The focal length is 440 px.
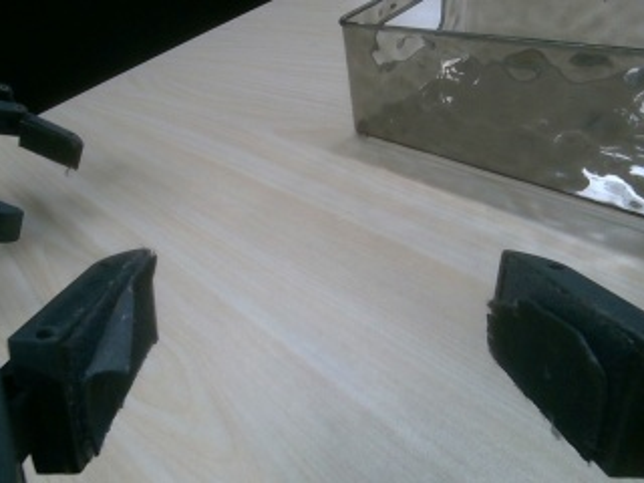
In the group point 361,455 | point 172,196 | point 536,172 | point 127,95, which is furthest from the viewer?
point 127,95

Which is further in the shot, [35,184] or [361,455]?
[35,184]

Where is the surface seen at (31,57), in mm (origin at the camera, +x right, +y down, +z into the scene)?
(-559, -355, 788)

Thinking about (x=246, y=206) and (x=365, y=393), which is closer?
(x=365, y=393)

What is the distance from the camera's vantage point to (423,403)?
0.168 meters

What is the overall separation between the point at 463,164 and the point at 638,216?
0.088 metres

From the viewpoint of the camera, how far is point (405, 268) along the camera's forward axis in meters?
0.218

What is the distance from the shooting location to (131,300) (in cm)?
8.1

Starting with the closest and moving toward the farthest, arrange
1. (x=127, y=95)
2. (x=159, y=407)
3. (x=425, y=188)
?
(x=159, y=407), (x=425, y=188), (x=127, y=95)

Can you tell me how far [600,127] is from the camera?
0.665 feet

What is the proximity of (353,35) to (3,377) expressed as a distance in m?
0.253

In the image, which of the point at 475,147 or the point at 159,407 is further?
the point at 475,147

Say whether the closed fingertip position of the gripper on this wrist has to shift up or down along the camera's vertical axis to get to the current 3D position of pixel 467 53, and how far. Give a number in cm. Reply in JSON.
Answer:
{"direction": "up", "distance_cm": 9.8}

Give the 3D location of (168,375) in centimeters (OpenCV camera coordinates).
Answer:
(-6.9, 6.0, 19.1)

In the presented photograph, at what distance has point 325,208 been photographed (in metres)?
0.261

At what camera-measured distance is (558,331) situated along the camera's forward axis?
7.9 cm

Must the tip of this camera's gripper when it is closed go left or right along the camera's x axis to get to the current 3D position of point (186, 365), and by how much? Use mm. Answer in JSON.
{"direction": "left", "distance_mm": 60}

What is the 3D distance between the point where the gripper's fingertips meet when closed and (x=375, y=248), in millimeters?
122

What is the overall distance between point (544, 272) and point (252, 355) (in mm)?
137

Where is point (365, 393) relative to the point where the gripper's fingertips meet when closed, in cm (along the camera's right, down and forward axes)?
(1.8, 5.3, 6.1)

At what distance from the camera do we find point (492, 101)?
228mm

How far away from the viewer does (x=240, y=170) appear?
305 mm

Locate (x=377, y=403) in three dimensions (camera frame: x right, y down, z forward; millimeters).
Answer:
(21, 62, 171)

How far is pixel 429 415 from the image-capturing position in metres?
0.165

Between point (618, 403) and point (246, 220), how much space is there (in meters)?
0.217

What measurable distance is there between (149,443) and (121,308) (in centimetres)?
12.0

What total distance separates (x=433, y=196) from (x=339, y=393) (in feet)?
0.425
